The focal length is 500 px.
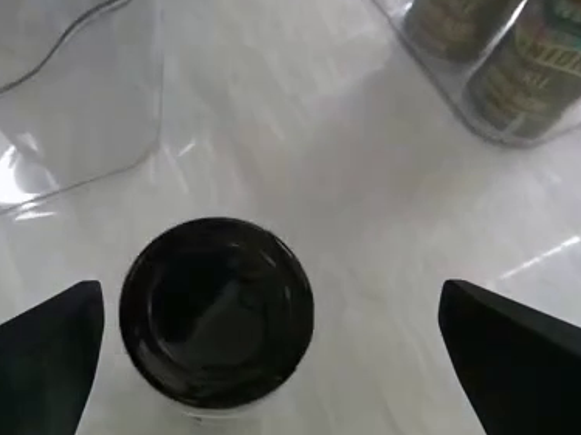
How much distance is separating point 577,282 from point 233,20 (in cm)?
22.4

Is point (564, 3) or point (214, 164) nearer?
point (564, 3)

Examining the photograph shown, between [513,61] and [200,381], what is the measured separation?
0.660 ft

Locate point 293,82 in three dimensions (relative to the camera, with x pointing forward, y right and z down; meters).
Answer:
(0.275, 0.001, -0.073)

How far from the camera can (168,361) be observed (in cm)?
11.0

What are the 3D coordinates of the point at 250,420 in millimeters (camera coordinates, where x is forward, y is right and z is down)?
(200, -17, 82)

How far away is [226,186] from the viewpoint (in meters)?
0.243

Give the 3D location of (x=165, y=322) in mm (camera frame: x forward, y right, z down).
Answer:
(111, -29, 24)

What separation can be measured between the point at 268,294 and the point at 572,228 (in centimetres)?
19.9

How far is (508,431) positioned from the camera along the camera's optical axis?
8.9 cm

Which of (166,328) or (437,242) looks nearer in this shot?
(166,328)

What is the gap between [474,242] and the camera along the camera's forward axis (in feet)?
0.811

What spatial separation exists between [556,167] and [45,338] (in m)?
0.266

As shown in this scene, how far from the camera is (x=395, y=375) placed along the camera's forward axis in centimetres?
21.6

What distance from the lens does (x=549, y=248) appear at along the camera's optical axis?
25.1 cm

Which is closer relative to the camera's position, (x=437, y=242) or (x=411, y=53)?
(x=437, y=242)

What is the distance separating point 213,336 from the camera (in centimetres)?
11.1

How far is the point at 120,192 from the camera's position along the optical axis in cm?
23.5

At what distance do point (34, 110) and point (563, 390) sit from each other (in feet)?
0.840

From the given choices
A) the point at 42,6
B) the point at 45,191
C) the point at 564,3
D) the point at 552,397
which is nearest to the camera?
the point at 552,397

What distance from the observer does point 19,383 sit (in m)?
0.067

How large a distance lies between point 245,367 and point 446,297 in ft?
0.150

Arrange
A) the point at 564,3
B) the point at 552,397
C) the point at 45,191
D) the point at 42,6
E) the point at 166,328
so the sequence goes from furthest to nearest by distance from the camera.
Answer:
1. the point at 42,6
2. the point at 45,191
3. the point at 564,3
4. the point at 166,328
5. the point at 552,397
